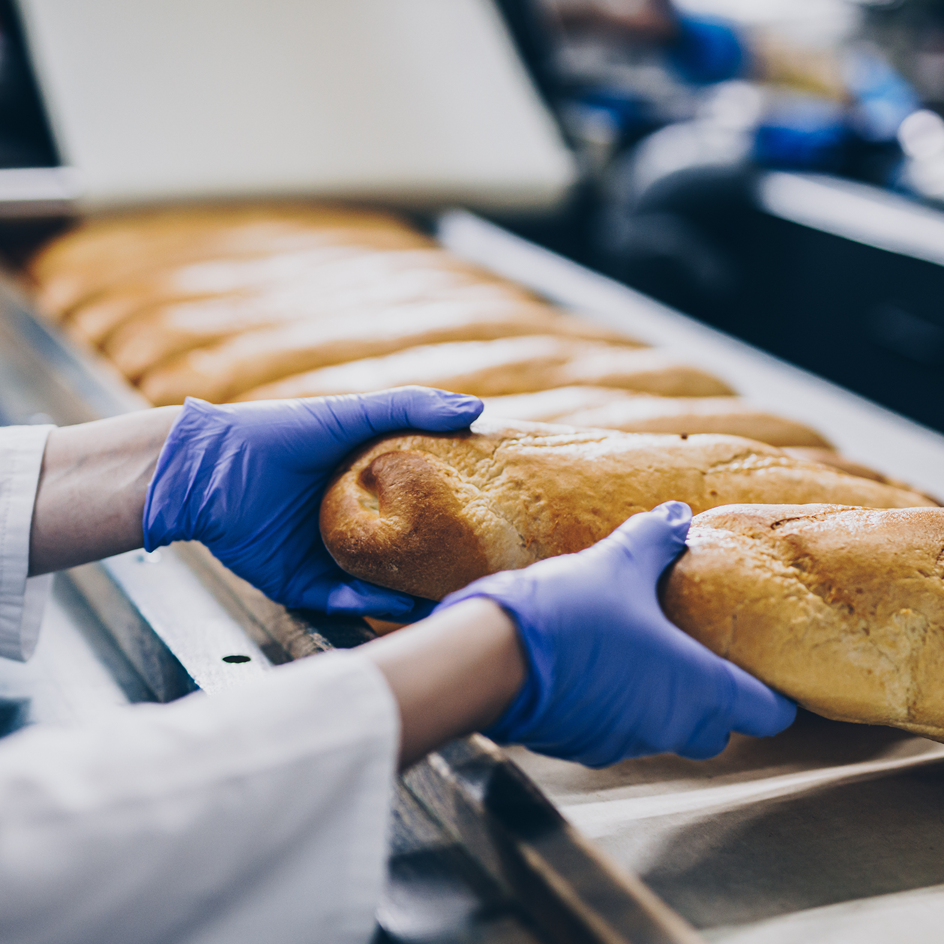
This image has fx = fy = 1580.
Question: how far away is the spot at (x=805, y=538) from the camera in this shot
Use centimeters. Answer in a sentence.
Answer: The spot at (x=805, y=538) sits about 64.0cm away.

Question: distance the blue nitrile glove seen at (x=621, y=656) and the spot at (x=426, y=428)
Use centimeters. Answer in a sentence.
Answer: They're about 18.2cm apart.

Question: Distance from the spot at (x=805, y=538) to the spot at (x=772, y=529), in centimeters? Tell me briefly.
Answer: Estimated: 1.5cm.

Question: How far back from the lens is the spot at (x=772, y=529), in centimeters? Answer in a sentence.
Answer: The depth is 64.8cm.

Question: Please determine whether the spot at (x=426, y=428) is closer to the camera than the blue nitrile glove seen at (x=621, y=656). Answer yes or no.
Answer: No

